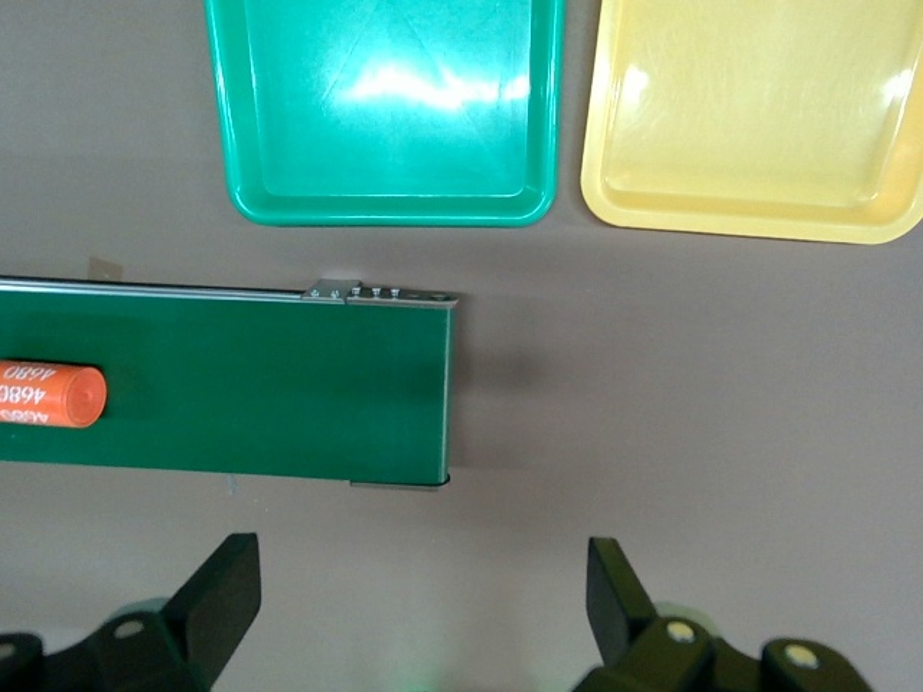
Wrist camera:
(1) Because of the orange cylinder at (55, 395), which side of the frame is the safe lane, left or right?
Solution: Right
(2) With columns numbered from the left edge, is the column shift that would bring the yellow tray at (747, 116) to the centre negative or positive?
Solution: Negative
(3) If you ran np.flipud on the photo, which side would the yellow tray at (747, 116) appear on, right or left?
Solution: Right
